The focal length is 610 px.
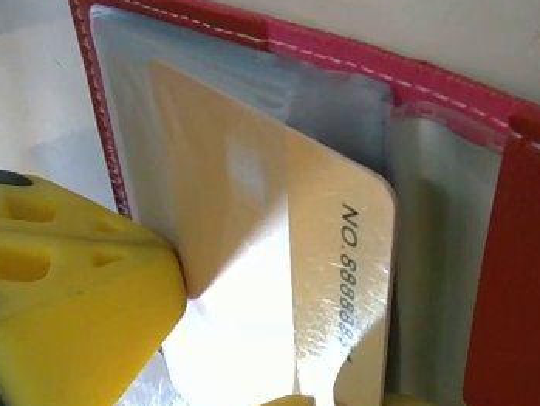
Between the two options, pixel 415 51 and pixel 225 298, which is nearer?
pixel 415 51

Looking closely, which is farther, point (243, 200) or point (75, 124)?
point (75, 124)

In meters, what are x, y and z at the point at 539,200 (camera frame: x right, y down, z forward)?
(0.027, 0.000, 0.059)

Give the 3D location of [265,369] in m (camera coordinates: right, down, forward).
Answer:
(-0.001, 0.030, 0.111)

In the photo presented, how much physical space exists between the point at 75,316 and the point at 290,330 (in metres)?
0.035

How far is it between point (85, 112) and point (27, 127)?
61 mm

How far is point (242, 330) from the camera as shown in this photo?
0.113 m

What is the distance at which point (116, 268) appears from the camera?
0.365ft

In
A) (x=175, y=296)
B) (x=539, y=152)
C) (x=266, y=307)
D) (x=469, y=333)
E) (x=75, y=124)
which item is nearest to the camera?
(x=539, y=152)

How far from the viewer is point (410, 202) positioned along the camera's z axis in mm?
76

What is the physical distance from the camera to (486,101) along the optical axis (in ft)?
0.205

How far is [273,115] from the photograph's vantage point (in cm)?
8.0

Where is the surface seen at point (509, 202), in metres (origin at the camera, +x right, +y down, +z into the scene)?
(0.025, 0.000, 0.062)

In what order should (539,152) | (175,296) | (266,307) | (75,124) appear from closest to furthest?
(539,152) → (266,307) → (175,296) → (75,124)

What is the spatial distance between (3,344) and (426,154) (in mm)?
67

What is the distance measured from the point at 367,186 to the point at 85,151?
12.5cm

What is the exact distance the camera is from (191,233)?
114mm

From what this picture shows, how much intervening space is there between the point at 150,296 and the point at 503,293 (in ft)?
0.227

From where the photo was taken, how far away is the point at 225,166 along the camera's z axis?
0.094 metres

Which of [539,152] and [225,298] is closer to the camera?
[539,152]

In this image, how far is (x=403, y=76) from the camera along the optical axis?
71 mm

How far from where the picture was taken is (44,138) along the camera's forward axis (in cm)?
20.5

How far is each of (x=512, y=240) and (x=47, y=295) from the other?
0.073 meters
